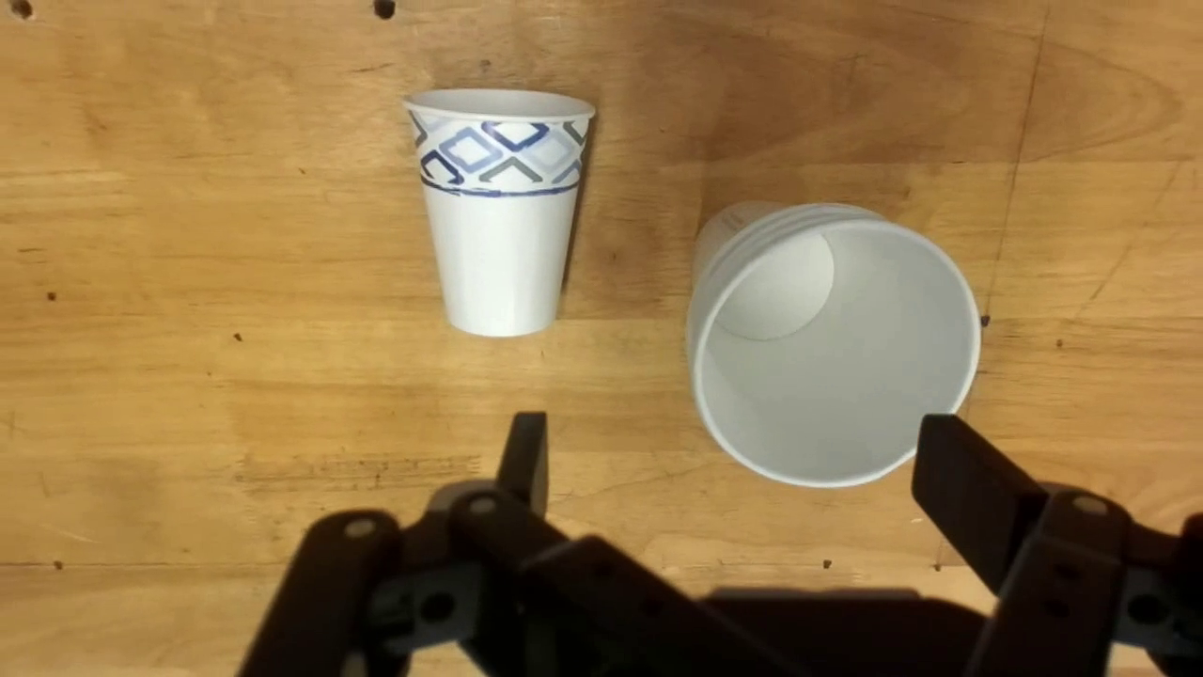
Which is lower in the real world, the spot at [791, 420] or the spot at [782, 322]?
spot at [782, 322]
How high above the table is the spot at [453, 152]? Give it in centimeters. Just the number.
6.8
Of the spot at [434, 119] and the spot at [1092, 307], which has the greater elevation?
spot at [434, 119]
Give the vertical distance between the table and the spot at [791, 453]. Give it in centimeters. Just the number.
13.1
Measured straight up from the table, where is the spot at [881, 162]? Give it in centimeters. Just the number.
0.0
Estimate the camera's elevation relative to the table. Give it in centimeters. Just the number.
33.6
